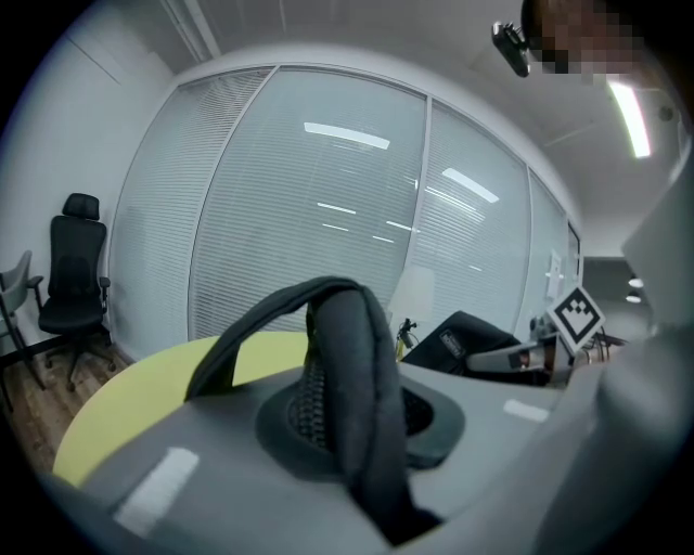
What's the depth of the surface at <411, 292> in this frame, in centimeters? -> 52 cm.
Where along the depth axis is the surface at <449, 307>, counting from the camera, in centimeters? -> 85 cm.
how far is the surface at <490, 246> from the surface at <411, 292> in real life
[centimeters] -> 85 cm.
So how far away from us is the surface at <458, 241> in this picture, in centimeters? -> 83 cm.
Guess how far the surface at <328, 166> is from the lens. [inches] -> 29 in.
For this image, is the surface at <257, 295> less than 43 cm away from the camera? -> No.
